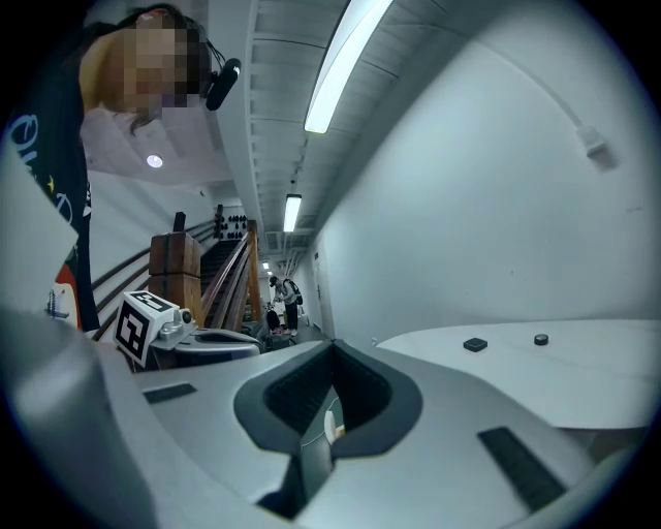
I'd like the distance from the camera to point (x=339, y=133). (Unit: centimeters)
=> From the viewpoint of this photo, point (x=339, y=133) is 139.4cm away.
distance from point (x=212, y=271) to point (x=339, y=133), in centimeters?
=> Point (x=212, y=271) and point (x=339, y=133) sit about 283.2cm from each other.
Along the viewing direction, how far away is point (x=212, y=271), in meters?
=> The camera is separated from point (x=212, y=271) by 2.340m.
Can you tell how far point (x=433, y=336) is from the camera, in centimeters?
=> The camera sees point (x=433, y=336) at a depth of 61.6cm.
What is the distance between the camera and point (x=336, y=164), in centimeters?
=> Relative to the camera, point (x=336, y=164) sits at a depth of 186.2cm.
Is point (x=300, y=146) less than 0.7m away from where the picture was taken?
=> No
